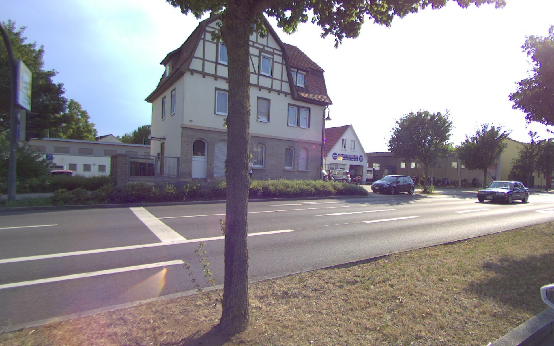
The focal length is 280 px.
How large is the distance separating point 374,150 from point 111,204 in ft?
137

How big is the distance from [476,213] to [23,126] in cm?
1802

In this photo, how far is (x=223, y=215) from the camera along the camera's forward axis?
31.4ft

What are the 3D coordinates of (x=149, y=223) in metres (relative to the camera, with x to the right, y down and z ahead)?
(-3.59, 1.28, 7.85)

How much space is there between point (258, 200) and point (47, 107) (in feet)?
37.7

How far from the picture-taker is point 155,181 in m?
13.0

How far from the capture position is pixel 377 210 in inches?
471

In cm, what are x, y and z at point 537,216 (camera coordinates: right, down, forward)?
(974, 150, 1069)

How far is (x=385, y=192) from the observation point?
21.8 m

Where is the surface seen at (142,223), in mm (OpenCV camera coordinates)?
(-3852, 1319, 8025)

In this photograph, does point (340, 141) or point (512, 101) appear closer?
point (512, 101)

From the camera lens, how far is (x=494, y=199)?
1865 centimetres

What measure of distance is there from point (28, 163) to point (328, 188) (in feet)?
55.4

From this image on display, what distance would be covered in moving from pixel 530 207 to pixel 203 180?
56.0ft

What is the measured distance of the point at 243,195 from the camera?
7.44ft

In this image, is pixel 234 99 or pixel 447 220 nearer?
pixel 234 99

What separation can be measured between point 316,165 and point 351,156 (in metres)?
19.0

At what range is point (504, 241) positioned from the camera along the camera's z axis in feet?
19.5

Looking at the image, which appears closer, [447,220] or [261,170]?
[447,220]

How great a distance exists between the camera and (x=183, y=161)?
1633cm

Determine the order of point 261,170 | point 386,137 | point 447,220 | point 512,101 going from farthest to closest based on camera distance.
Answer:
point 386,137, point 261,170, point 447,220, point 512,101

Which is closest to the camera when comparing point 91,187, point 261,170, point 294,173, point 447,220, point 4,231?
point 4,231

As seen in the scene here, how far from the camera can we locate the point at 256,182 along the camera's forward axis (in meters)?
15.8
